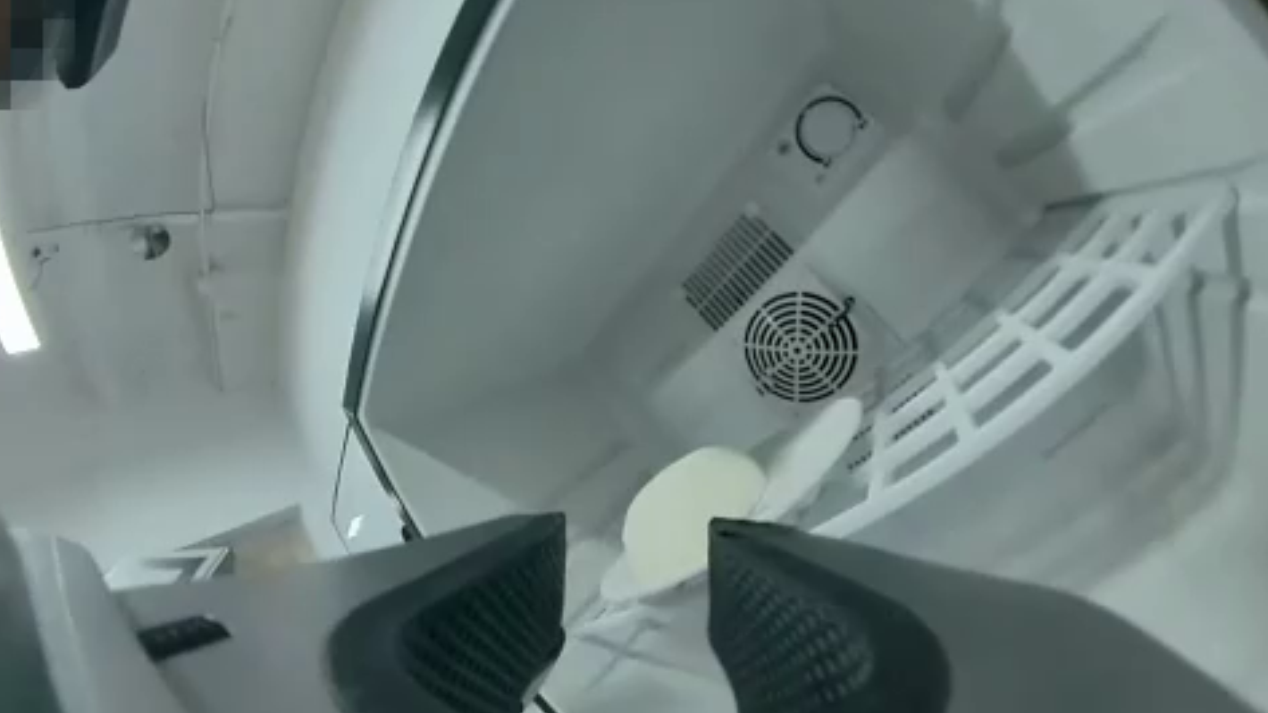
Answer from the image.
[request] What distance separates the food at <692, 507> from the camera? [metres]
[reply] 0.175 metres.
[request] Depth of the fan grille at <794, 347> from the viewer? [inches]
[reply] About 10.6 inches.
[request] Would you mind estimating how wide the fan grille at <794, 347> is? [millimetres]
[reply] About 81 millimetres.
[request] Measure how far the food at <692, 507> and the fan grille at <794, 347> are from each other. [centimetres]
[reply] Best guess: 14.6 centimetres.
